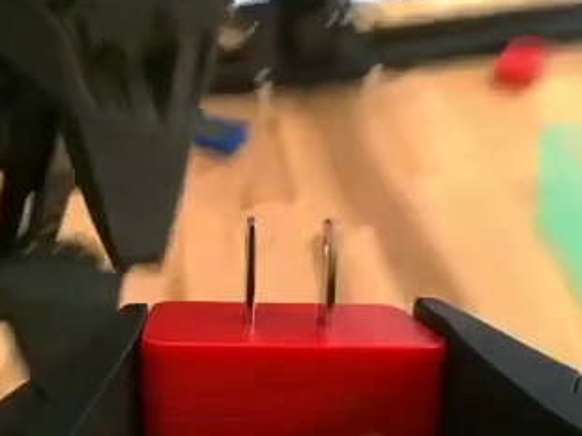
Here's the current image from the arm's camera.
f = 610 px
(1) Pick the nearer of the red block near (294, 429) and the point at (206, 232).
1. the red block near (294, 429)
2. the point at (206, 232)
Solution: 1
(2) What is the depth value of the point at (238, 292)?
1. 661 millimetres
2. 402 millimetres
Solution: 2
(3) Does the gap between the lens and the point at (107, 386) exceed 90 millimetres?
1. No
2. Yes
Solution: 1
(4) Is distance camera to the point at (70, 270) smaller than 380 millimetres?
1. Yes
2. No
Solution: 1
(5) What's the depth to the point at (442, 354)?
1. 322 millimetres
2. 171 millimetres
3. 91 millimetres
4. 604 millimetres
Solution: 3
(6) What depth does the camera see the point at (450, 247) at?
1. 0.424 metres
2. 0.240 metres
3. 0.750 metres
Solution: 1
